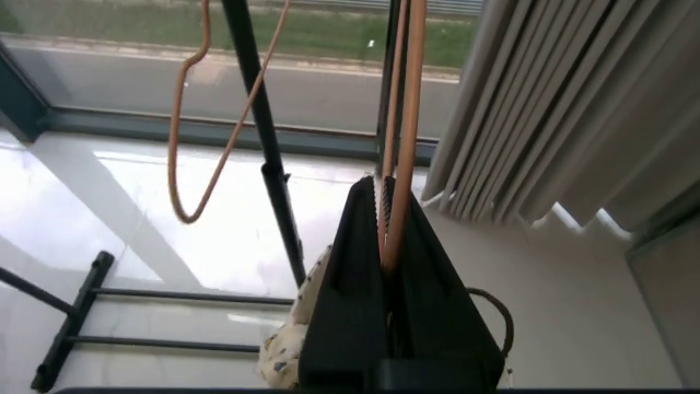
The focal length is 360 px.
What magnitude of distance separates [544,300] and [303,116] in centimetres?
103.4

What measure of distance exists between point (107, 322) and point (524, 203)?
1352mm

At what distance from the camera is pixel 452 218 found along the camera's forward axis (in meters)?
1.244

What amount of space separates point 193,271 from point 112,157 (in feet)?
1.948

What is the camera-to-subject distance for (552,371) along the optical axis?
39.86 inches

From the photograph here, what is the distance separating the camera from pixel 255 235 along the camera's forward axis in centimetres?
118.5

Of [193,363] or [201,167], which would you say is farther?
[201,167]

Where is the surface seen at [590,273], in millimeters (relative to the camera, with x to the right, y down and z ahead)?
(804, 249, 1164)

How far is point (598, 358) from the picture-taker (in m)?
1.036

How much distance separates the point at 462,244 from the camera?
1.196 meters

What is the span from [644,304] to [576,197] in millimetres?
401

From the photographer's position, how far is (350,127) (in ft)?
4.423

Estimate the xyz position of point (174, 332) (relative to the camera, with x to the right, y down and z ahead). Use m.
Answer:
(-0.505, 0.390, 1.021)

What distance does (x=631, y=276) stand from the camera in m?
1.175

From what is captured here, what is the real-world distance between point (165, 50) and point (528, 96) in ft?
3.676

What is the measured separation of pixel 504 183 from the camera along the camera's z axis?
1.130m

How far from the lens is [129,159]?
51.87 inches

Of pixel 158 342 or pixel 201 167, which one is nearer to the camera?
pixel 158 342

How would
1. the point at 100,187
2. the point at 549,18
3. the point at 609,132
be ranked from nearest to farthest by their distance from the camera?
the point at 549,18 < the point at 609,132 < the point at 100,187

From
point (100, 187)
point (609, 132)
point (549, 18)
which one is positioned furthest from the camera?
point (100, 187)

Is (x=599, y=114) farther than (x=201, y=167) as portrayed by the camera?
No

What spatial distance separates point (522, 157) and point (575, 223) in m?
0.419

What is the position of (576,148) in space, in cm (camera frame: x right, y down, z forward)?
(63.7, -13.9, 97.7)
